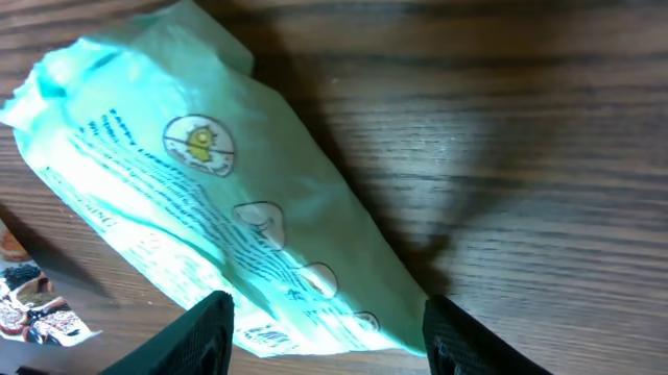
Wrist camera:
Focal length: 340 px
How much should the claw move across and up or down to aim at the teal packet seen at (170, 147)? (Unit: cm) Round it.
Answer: 3 cm to the left, 5 cm up
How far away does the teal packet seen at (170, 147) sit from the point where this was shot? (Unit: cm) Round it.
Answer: 7 cm
